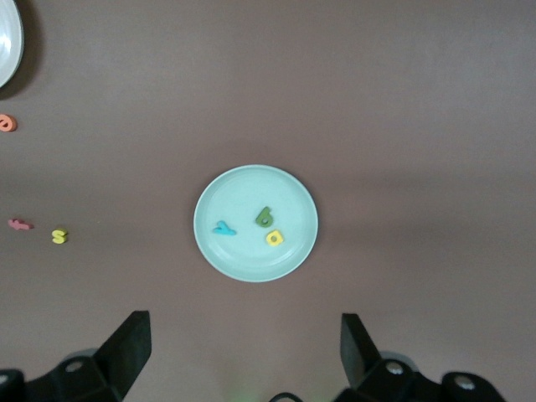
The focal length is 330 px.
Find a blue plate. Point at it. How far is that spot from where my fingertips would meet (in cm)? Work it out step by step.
Where the fingertips would meet: pixel (248, 320), depth ≈ 16.4 cm
Blue plate: pixel (255, 217), depth ≈ 53.7 cm
Forward = object depth - fingertip depth = 53.7 - 16.4 = 37.3 cm
Right of the fingertips ≈ -1.3 cm
Down from the fingertips ≈ -3.5 cm
Straight-line distance = √(forward² + right² + down²) = √(37.3² + (-1.3)² + (-3.5)²) = 37.5 cm
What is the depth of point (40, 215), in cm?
54.4
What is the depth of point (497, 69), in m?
0.48
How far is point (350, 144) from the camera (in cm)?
50.8
